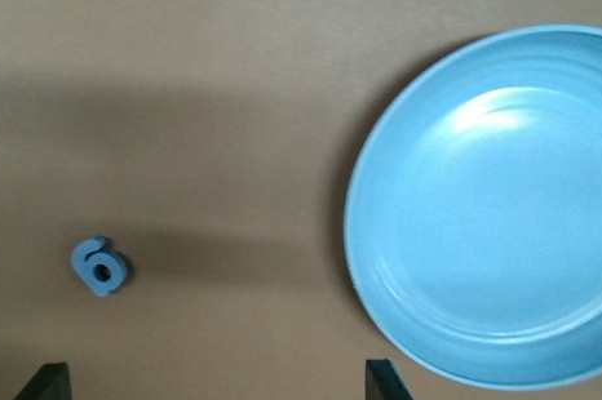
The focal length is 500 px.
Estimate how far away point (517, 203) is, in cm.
27.6
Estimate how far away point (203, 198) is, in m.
0.283
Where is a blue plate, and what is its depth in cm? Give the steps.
Position in the image: (508, 210)
Edge pixels: (503, 34), (503, 389)
Size in the image = 389 - 34 = 355 px
Real size ≈ 19.3 cm
Depth = focal length · real size / size in the image = 500 · 19.3 / 355 = 27.2 cm
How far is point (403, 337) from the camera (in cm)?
27.8
